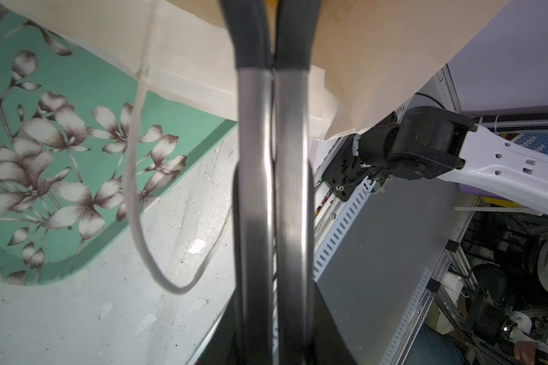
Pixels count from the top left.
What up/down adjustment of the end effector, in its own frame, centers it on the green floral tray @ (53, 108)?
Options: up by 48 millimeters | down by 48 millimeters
up by 48 millimeters
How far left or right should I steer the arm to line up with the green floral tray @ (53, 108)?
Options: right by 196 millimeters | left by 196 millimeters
left by 196 millimeters
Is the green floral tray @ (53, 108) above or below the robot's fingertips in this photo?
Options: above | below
above
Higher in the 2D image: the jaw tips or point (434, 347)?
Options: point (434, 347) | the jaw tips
the jaw tips
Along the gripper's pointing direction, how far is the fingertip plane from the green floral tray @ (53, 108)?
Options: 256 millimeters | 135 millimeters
135 millimeters
